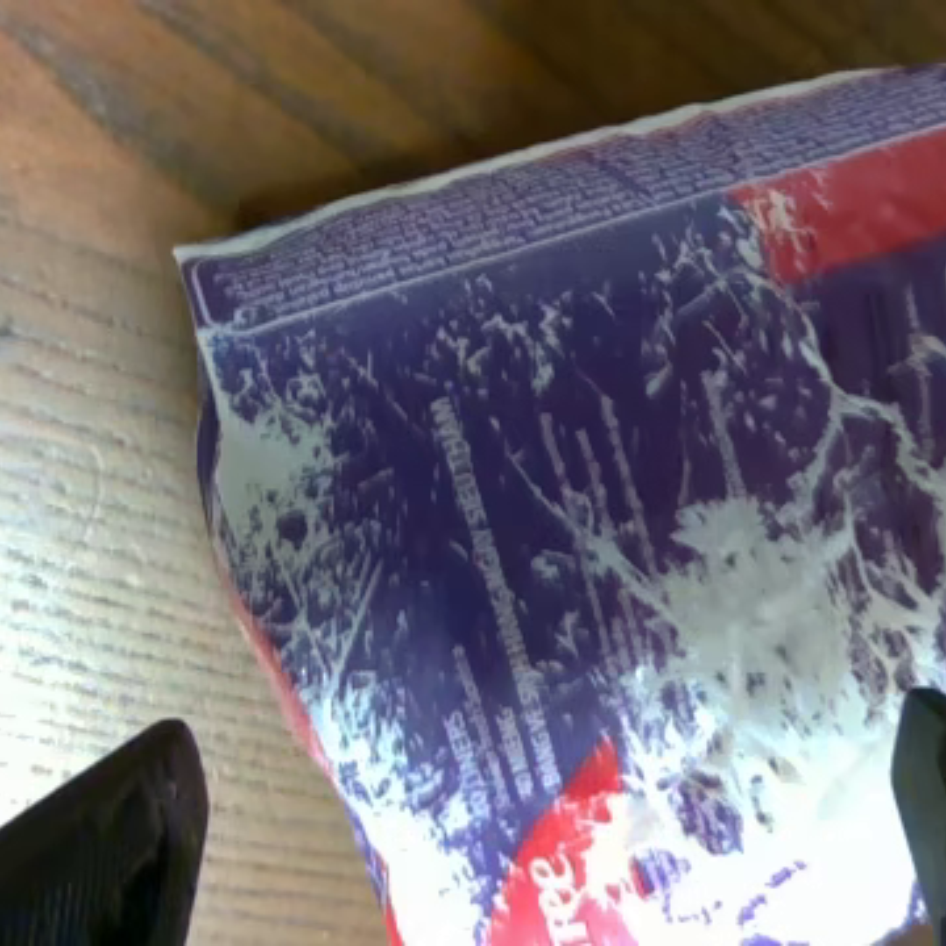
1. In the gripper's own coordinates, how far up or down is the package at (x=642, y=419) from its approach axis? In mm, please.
It's 36 mm up in the gripper's frame.
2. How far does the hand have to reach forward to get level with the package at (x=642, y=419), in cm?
Something like 1.9 cm.
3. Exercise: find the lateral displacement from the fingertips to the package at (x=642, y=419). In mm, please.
Around 13 mm right.
